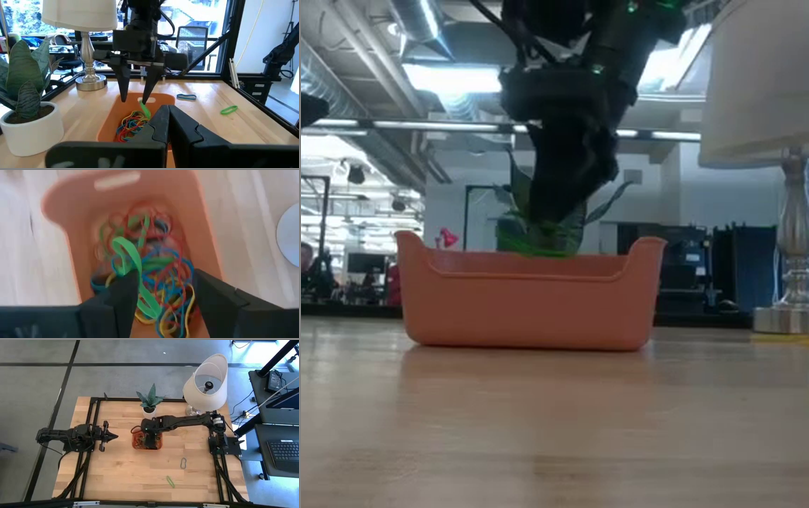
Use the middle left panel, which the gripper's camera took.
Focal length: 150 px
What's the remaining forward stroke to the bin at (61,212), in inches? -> 2.5 in.
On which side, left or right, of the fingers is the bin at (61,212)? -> Left.
